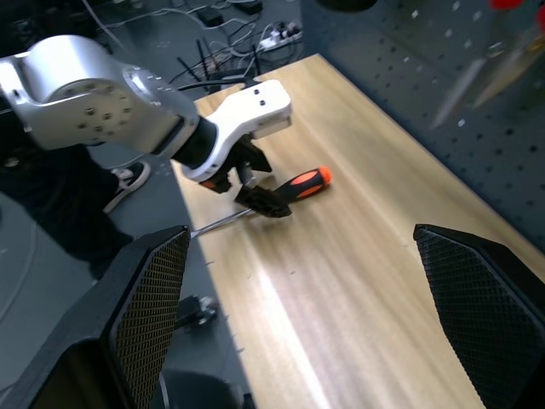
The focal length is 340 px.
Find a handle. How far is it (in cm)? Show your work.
Position in the image: (309, 183)
Edge pixels: (300, 174), (309, 195)
Span in pixels = √((309 - 300)² + (195 - 174)²) = 23 px
Real span ≈ 2.6 cm
Distance from the camera = focal length × real span / span in pixels = 340 × 2.6 / 23 = 38.4 cm
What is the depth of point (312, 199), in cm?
39.5
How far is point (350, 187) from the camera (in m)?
0.40
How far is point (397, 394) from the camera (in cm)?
26.2
